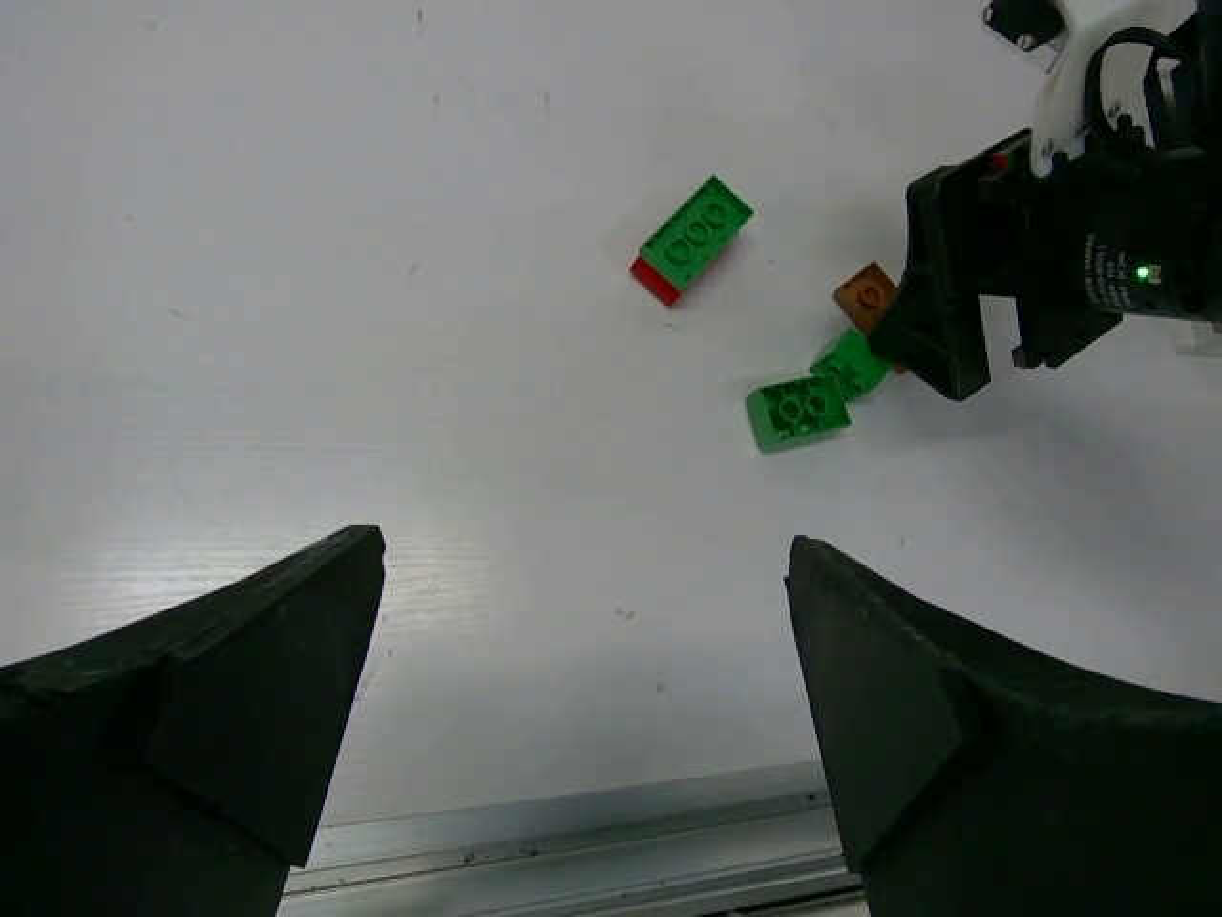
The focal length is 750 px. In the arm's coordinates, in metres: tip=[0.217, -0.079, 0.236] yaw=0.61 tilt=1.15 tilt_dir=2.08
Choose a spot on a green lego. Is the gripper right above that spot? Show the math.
Green lego: pixel (860, 371)
Where the gripper would land: (497, 615)
Gap right in the picture ~ 0.186 m
Gap up in the picture ~ 0.130 m
Picture right, in the arm's axes = (cos(yaw), sin(yaw)) = (cos(0.61), sin(0.61)) = (0.820, 0.573)
Picture up, in the arm's axes = (-sin(yaw), cos(yaw)) = (-0.573, 0.820)
Move = gap right * picture right + gap up * picture up = 0.186 * (0.820, 0.573) + 0.130 * (-0.573, 0.820) = (0.078, 0.213) m
Goal = tip + move = (0.217, -0.079) + (0.078, 0.213) = (0.295, 0.134) m
Length of the move = sqrt(0.078**2 + 0.213**2) = 0.227 m
Lined up (within 0.02 m)? 0.227 >= 0.02, so no
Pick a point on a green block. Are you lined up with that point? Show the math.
Green block: pixel (707, 224)
Where the gripper would land: (497, 615)
Gap right in the picture ~ 0.101 m
Gap up in the picture ~ 0.205 m
Picture right, in the arm's axes = (cos(yaw), sin(yaw)) = (cos(0.61), sin(0.61)) = (0.820, 0.573)
Picture up, in the arm's axes = (-sin(yaw), cos(yaw)) = (-0.573, 0.820)
Move = gap right * picture right + gap up * picture up = 0.101 * (0.820, 0.573) + 0.205 * (-0.573, 0.820) = (-0.035, 0.226) m
Goal = tip + move = (0.217, -0.079) + (-0.035, 0.226) = (0.182, 0.147) m
Length of the move = sqrt((-0.035)**2 + 0.226**2) = 0.229 m
Lined up (within 0.02 m)? 0.229 >= 0.02, so no
